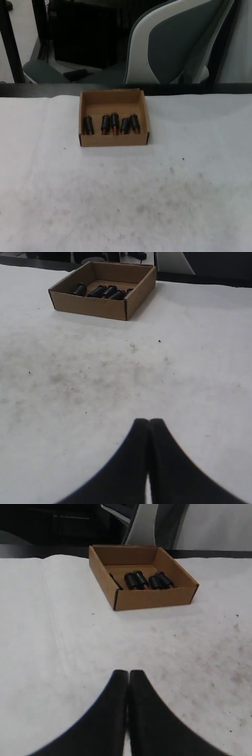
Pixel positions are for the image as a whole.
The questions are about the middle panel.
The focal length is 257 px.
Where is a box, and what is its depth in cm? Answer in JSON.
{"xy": [89, 306], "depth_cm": 45.5}
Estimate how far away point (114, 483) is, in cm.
6.9
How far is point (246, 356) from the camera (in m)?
0.361
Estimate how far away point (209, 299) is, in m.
0.494
